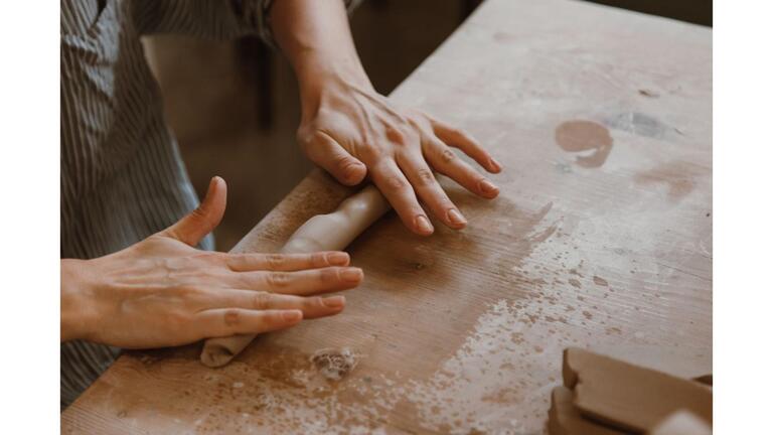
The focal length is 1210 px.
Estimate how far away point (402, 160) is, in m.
0.84
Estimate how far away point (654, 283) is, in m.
0.77
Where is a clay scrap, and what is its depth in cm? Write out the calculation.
Position in the image: (334, 363)
Endpoints: (312, 363), (358, 361)
Span in the image = √((358 - 312)² + (363 - 361)²) = 46 px
Physical span ≈ 2.7 cm
Distance = focal length × physical span / span in the image = 1210 × 2.7 / 46 = 71.0 cm
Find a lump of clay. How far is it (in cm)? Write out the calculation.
Position in the image: (311, 242)
Endpoints: (202, 363), (375, 189)
Span in the image = √((375 - 202)² + (363 - 189)²) = 245 px
Physical span ≈ 15.9 cm
Distance = focal length × physical span / span in the image = 1210 × 15.9 / 245 = 78.5 cm
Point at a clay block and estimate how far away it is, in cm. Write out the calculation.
Position in the image: (629, 392)
Endpoints: (564, 377), (711, 410)
Span in the image = √((711 - 564)² + (410 - 377)²) = 151 px
Physical span ≈ 8.2 cm
Distance = focal length × physical span / span in the image = 1210 × 8.2 / 151 = 65.7 cm
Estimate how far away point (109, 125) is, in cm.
93.0
